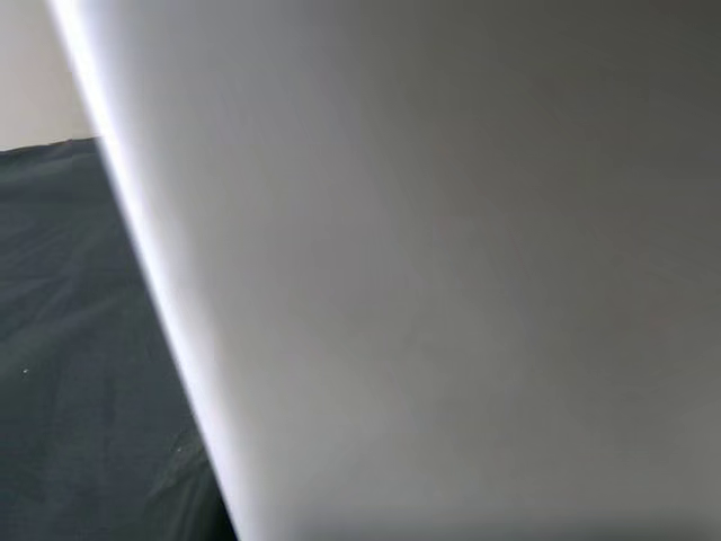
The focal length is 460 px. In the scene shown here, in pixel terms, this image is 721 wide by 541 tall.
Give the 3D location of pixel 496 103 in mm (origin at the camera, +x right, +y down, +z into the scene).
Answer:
(13, -15, 41)

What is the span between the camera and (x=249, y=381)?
5.3cm

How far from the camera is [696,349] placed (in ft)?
0.15

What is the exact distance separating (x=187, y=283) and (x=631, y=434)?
5.1 cm

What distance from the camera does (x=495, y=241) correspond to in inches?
1.79

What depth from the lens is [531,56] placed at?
0.04 meters

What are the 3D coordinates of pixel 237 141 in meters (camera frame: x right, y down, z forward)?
(-0.012, -0.013, 0.046)

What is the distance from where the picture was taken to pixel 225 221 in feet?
0.16

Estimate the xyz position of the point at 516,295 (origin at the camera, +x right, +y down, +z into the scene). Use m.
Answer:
(0.016, 0.003, 0.046)

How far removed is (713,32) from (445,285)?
36mm

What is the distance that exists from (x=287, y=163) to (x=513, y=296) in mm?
27

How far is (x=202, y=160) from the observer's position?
0.05 metres

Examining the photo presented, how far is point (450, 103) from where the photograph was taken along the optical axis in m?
0.04

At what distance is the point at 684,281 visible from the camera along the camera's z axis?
43 mm

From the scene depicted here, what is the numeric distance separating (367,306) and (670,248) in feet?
0.10

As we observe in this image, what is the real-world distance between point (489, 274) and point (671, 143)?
0.02 m

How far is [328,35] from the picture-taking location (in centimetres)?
4.2

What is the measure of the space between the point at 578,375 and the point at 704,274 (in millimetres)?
15
